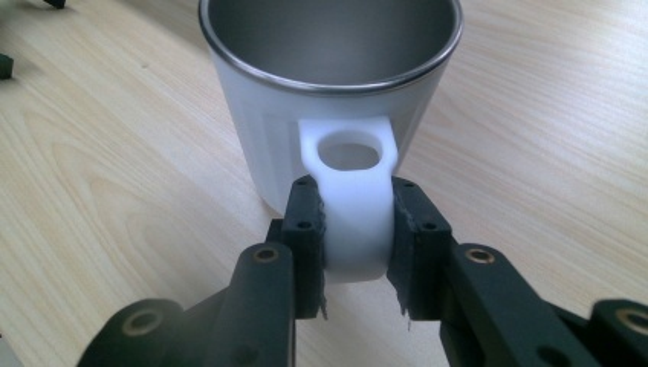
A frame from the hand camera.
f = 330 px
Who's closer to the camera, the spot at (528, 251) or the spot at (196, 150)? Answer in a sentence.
The spot at (528, 251) is nearer the lens.
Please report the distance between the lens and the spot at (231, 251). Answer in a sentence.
It's 17.2 cm away.
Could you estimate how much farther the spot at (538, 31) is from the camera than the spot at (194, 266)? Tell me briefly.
9.6 cm.
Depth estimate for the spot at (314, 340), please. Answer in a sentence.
I'd estimate 15.0 cm.
